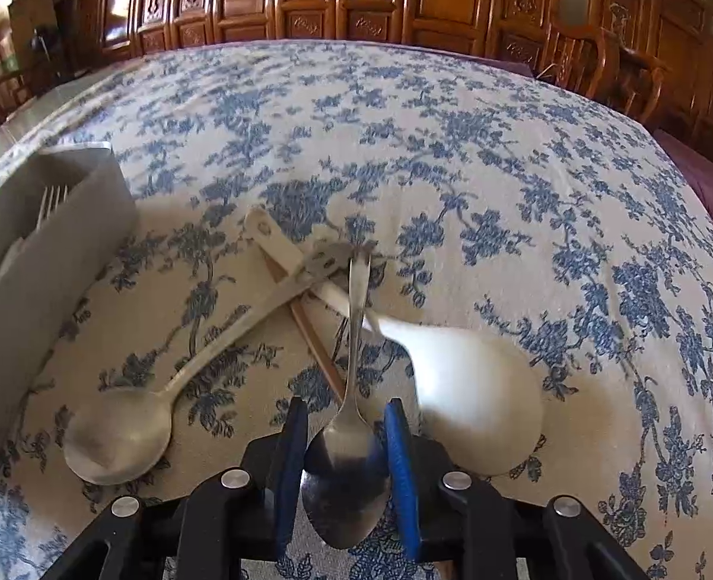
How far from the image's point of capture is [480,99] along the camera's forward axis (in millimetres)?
362

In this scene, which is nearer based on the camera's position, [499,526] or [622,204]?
[499,526]

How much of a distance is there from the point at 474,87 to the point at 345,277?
36.3 cm

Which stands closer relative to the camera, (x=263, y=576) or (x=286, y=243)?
(x=263, y=576)

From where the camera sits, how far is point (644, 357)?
15.3 centimetres

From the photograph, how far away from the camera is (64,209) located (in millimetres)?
141

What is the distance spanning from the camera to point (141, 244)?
195 mm

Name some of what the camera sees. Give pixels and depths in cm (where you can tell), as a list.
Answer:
- brown chopstick (319,347): 15.4 cm
- small metal spoon (347,478)
- grey metal tray (22,288)
- white ladle (471,395): 12.2 cm
- big metal spoon (123,437): 11.9 cm

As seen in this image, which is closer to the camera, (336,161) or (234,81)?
(336,161)

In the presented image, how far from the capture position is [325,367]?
148 mm

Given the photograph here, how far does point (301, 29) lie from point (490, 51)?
63.1 centimetres

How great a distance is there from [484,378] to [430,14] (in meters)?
1.209

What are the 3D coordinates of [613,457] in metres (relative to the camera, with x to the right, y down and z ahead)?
(0.115, 0.071, 0.120)

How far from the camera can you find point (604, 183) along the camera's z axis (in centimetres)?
26.7

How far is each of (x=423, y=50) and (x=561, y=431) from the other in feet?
3.728

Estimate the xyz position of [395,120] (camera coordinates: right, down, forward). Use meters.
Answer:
(0.035, -0.153, 0.303)

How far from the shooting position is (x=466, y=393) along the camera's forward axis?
0.122 m

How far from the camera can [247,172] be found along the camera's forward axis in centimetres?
24.1
